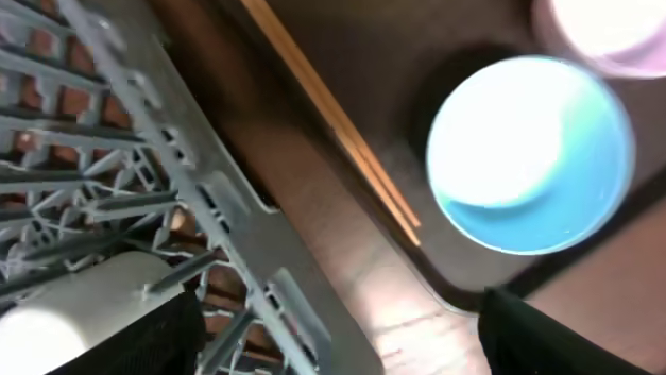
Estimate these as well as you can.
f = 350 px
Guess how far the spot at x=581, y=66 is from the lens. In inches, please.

Approximately 8.9 in

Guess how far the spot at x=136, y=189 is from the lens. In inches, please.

Approximately 10.4 in

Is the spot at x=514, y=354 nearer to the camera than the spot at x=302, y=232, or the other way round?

The spot at x=514, y=354

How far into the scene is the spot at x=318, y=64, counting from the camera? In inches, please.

Approximately 10.3 in

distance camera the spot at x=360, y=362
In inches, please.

Approximately 9.2 in

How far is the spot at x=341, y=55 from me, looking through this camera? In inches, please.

Approximately 10.3 in

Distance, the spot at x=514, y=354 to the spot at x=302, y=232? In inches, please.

Approximately 8.3 in

